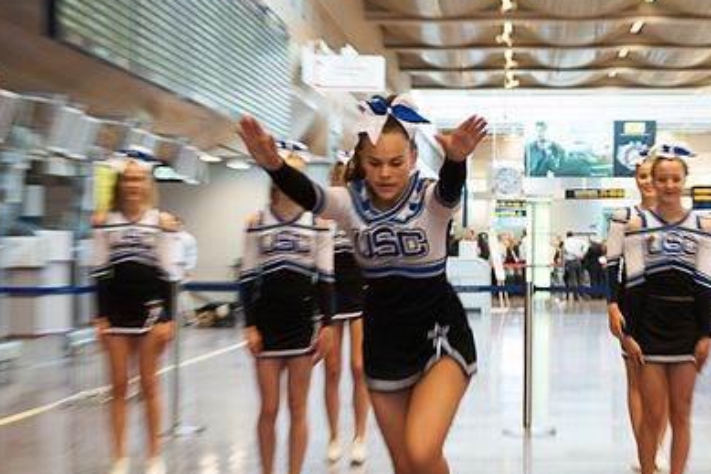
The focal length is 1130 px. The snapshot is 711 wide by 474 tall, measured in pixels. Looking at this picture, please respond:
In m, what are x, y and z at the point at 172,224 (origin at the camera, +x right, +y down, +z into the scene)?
(-1.15, -0.08, 7.18)

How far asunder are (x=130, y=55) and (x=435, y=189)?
876 cm

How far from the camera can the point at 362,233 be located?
4.13m

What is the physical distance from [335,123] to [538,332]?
844 cm

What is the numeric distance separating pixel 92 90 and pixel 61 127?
67cm

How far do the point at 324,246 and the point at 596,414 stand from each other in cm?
427

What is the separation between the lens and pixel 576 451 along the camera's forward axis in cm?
784

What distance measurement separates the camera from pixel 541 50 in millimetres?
33042

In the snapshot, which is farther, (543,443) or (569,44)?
(569,44)

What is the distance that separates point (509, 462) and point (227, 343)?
10595 mm

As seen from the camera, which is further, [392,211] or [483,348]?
[483,348]

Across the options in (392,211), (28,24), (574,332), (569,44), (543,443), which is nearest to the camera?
(392,211)

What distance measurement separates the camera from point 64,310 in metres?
13.5

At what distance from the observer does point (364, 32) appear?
1174 inches

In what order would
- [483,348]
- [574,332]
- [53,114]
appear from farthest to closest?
[574,332], [483,348], [53,114]

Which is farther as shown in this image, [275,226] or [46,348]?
[46,348]

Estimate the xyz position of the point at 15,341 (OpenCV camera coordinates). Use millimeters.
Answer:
(-3753, 1160, 12621)

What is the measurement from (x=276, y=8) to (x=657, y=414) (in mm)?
15230

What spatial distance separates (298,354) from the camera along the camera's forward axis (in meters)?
6.12

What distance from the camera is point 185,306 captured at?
72.4 ft

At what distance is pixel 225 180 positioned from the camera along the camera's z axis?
921 inches

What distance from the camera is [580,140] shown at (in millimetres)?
21560

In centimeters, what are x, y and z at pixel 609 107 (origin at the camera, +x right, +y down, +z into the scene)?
(867, -442, 3843)
